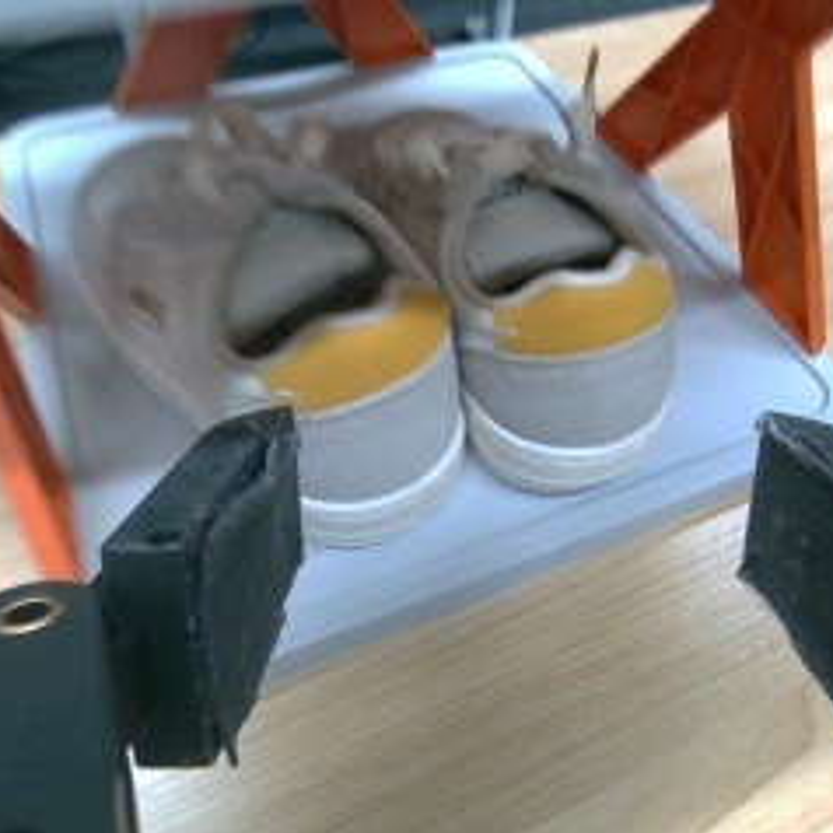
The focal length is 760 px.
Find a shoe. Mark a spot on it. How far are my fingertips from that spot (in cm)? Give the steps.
Where the fingertips would meet: at (516, 470), depth ~ 11.4 cm
Shoe: at (264, 295), depth ~ 18.2 cm
Ahead = object depth - fingertip depth = 18.2 - 11.4 = 6.8 cm
Right of the fingertips ~ -5.4 cm
Down from the fingertips ~ -3.7 cm
Total distance = sqrt(ahead**2 + right**2 + down**2) = sqrt(6.8**2 + (-5.4)**2 + (-3.7)**2) = 9.4 cm
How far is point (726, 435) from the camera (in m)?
0.233
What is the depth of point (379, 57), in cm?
35.4
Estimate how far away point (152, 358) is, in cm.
20.0
